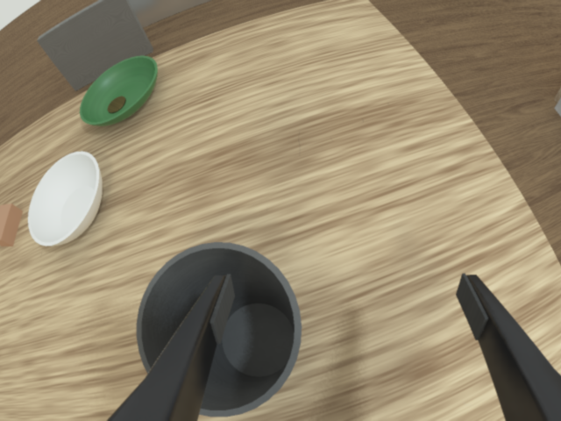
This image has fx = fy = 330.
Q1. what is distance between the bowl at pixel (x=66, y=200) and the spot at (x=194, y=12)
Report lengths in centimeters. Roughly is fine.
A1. I'd say 179 cm.

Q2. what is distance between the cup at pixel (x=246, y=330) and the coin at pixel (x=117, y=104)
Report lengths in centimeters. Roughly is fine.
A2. I'd say 29 cm.

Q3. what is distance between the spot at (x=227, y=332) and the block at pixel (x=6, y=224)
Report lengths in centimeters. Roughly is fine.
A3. I'd say 29 cm.

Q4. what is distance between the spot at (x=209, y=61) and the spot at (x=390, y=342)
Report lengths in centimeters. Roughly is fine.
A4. I'd say 34 cm.

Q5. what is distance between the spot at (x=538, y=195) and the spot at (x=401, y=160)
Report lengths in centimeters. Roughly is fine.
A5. I'd say 95 cm.

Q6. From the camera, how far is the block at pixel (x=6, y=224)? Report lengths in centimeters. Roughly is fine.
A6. It's roughly 29 cm from the lens.

